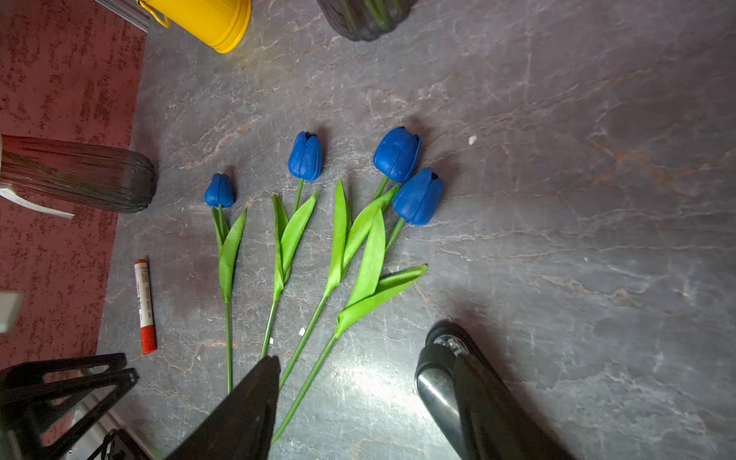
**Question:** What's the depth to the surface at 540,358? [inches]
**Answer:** 7.1 in.

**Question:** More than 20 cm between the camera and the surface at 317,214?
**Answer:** Yes.

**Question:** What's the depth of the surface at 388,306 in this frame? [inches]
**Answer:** 9.2 in.

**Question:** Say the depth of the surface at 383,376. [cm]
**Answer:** 23.1 cm.

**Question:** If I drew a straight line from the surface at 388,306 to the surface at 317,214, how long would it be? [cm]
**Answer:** 11.7 cm.

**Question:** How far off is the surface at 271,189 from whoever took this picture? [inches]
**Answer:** 12.6 in.

